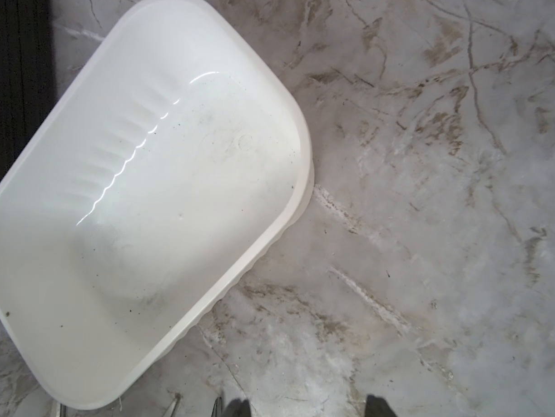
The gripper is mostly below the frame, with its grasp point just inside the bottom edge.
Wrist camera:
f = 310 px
How far are the tips of the gripper jaws from the shallow white plastic tub at (156, 183)? Answer in centimetres.
23.4
